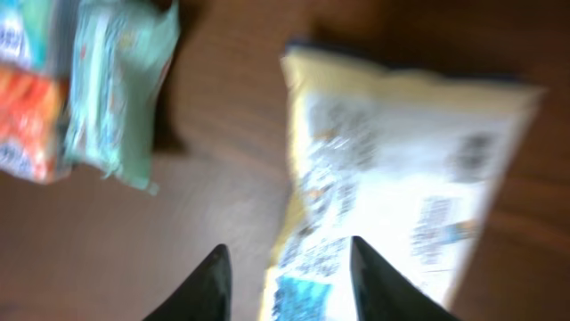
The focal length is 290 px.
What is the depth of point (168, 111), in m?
0.208
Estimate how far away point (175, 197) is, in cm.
22.3
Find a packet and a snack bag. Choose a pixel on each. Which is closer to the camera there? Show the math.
Packet: pixel (32, 94), depth ~ 18.6 cm
Snack bag: pixel (127, 34), depth ~ 15.5 cm
Comparison: 15.5 < 18.6
Answer: snack bag
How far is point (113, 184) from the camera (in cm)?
22.8
